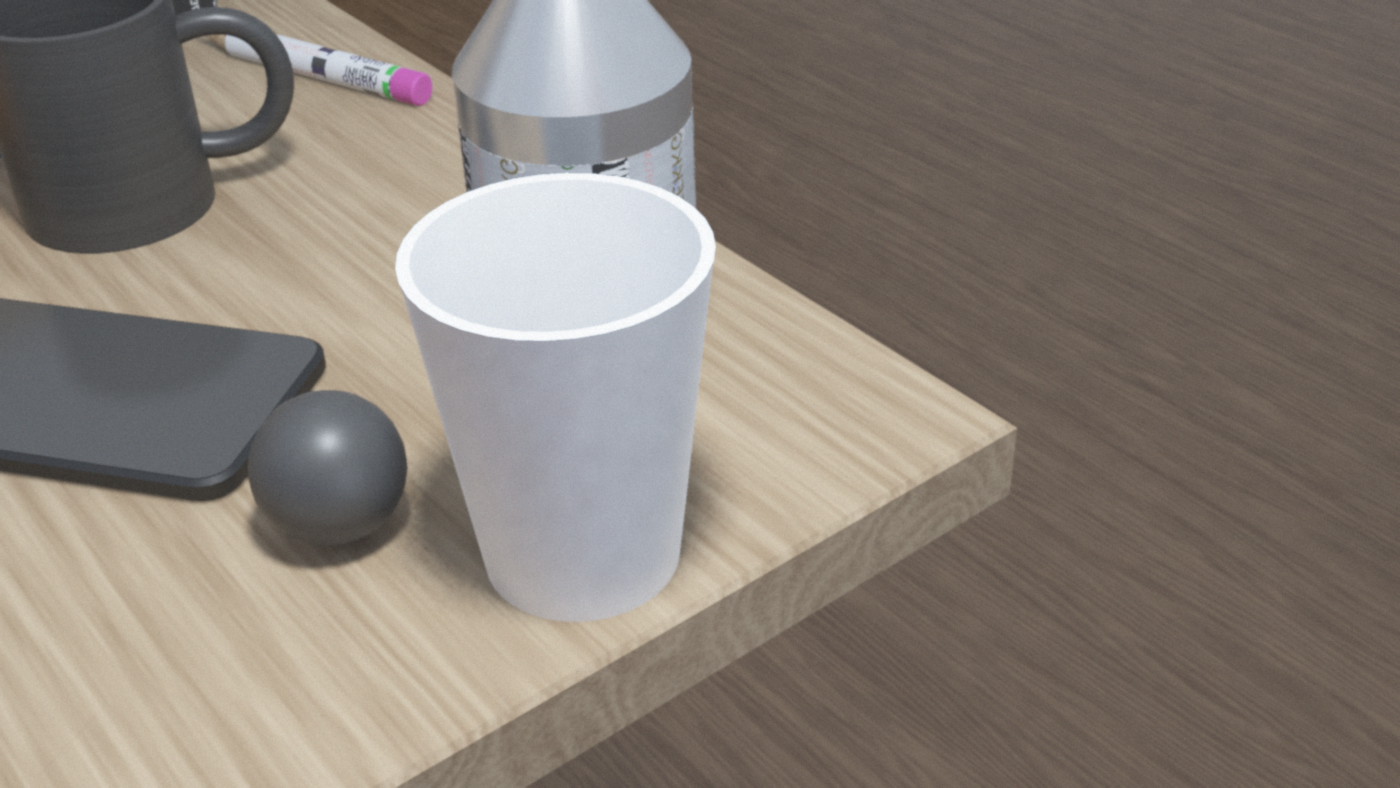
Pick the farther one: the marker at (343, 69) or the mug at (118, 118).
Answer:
In terms of distance to the camera, between the marker at (343, 69) and the mug at (118, 118) the larger belongs to the marker.
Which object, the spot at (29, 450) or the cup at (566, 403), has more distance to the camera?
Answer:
Seen from the camera, of the spot at (29, 450) and the cup at (566, 403) the further one is the spot at (29, 450).
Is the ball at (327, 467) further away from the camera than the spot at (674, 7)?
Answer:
No.
